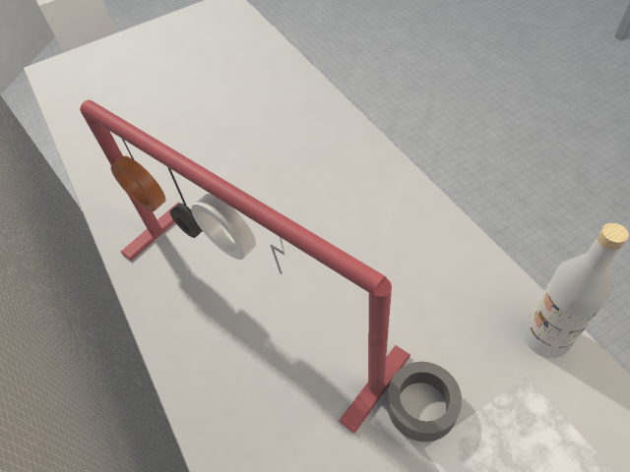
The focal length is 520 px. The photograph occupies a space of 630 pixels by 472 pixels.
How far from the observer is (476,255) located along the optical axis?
3.248 feet

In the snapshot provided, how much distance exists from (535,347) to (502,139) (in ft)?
5.335

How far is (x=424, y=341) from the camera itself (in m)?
0.895

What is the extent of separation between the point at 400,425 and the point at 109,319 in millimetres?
904

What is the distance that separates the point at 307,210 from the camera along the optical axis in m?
1.087

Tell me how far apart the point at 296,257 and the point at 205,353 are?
252 mm

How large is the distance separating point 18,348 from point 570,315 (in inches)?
29.78

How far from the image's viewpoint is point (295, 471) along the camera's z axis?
2.587ft

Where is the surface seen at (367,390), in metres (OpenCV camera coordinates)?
(0.085, 0.252, 0.841)

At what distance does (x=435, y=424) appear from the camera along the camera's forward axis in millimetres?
766

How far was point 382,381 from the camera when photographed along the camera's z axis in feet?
2.621

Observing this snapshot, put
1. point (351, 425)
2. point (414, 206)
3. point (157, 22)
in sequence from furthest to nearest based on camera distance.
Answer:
point (157, 22) > point (414, 206) > point (351, 425)

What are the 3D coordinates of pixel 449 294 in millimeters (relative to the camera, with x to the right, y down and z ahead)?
(245, 107, 945)

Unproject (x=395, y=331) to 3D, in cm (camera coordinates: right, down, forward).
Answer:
(14.1, 16.9, 91.0)

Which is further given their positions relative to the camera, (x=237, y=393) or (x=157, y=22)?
(x=157, y=22)

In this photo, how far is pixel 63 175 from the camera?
2377 millimetres

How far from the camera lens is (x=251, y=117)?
1.276m

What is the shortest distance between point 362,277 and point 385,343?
149 millimetres

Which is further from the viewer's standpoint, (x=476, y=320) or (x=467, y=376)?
(x=476, y=320)

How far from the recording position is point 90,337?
1070 mm

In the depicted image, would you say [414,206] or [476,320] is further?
[414,206]

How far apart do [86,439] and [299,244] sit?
438mm

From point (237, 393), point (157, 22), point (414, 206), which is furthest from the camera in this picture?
point (157, 22)
